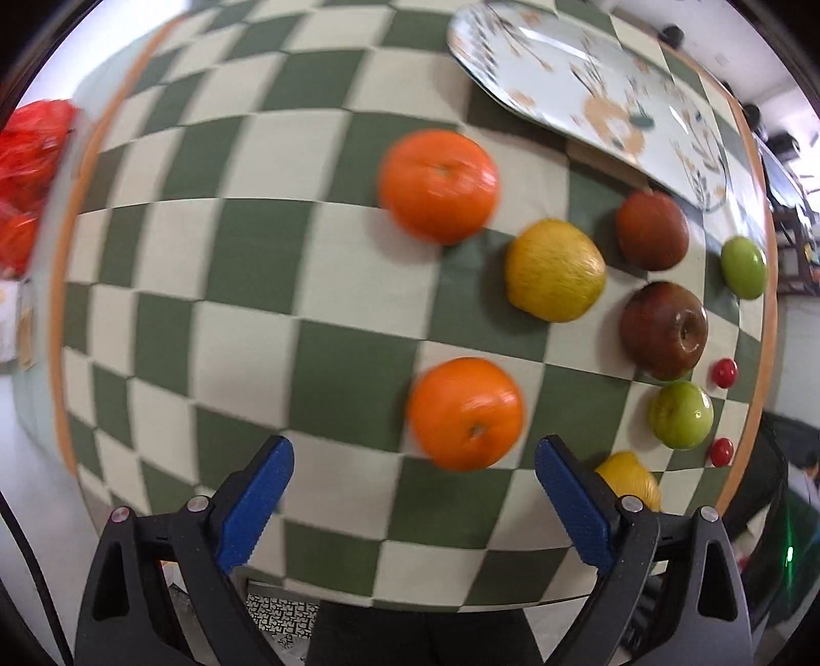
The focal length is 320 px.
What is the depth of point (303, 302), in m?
0.197
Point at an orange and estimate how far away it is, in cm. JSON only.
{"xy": [465, 408], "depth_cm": 16.5}
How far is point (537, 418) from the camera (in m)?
0.205
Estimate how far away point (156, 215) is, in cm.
18.7
